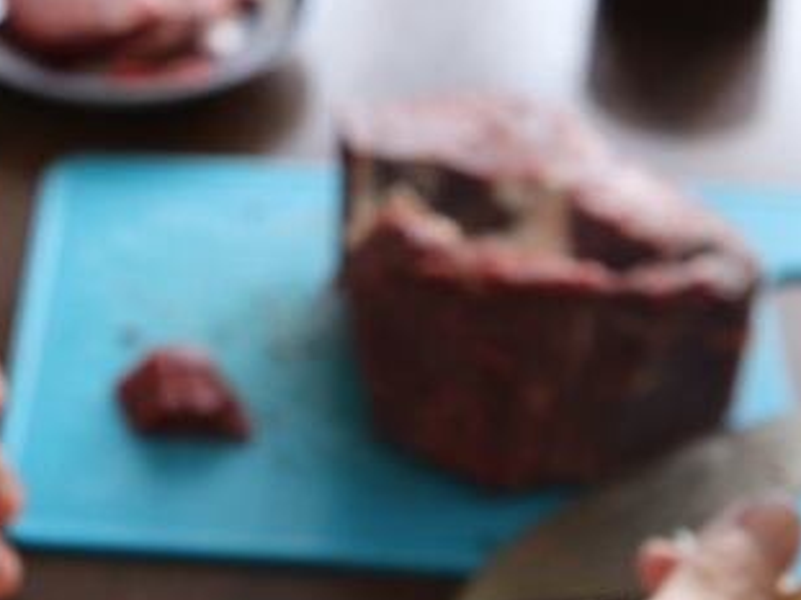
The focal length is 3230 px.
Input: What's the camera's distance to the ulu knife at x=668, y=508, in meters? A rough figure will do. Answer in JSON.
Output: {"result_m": 1.13}
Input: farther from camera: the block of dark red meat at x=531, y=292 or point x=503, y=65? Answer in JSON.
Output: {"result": "point x=503, y=65"}
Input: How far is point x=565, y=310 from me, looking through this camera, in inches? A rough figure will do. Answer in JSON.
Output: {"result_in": 45}
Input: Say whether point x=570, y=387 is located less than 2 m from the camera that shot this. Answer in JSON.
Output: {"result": true}
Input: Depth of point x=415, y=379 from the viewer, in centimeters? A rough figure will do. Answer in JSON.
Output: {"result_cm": 116}
